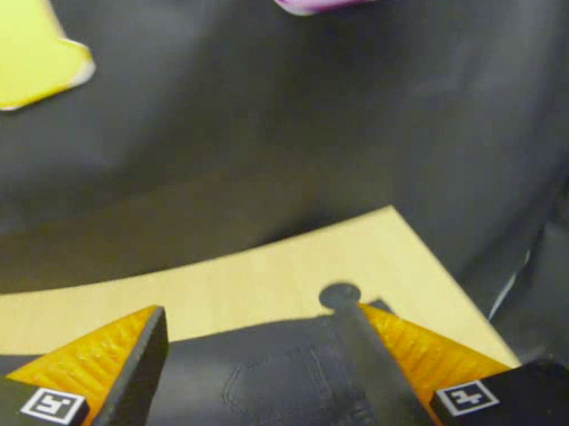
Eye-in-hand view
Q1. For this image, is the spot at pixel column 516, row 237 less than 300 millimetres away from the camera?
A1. no

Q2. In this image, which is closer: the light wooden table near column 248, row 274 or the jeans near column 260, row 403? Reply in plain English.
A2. For the light wooden table near column 248, row 274 versus the jeans near column 260, row 403, closer to the camera is the jeans.

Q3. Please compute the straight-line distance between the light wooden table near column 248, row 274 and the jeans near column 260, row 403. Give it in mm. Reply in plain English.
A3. The estimated distance from the jeans near column 260, row 403 to the light wooden table near column 248, row 274 is 238 millimetres.

